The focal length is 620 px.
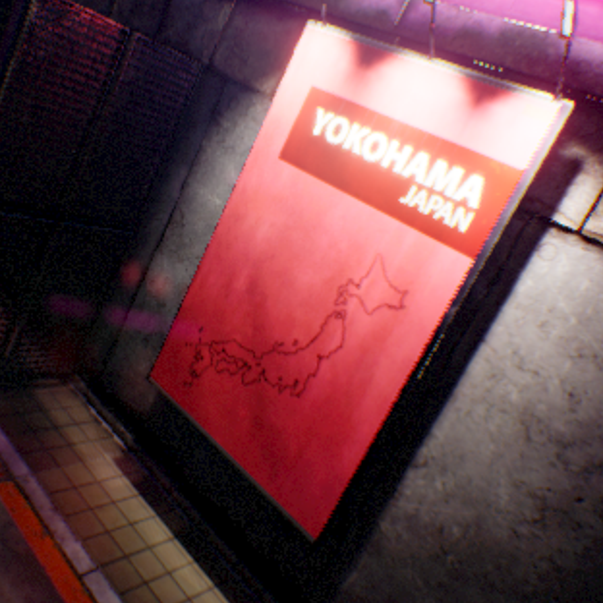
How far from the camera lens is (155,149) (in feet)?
27.0

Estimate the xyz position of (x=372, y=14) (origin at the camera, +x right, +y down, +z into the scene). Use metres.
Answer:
(0.70, -2.99, 6.31)

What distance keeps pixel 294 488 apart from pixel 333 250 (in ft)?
7.56

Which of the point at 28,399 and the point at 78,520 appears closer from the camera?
the point at 78,520

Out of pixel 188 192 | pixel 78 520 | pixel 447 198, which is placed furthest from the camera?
pixel 188 192

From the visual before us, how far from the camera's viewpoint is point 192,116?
7.90 meters

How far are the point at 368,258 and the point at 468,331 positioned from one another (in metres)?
1.15

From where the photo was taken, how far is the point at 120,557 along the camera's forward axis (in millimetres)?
6479

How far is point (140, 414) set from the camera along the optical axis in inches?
325

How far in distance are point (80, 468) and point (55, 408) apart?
115cm

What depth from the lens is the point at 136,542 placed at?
678cm

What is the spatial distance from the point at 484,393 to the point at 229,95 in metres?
4.52

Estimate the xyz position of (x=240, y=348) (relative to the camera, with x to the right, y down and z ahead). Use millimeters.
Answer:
(-678, 476, 6542)

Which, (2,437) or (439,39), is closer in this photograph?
(439,39)

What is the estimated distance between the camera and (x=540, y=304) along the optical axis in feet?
18.6

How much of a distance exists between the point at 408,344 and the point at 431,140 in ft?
5.87

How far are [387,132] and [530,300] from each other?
1.93 meters

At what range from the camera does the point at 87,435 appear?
7946mm

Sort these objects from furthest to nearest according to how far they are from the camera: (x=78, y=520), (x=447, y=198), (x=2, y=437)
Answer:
(x=2, y=437)
(x=78, y=520)
(x=447, y=198)

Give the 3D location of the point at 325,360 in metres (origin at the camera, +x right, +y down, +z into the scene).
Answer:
(0.18, 0.53, 6.01)

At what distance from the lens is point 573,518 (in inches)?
220

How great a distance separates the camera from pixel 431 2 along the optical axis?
5.02m

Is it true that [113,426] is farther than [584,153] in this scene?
Yes
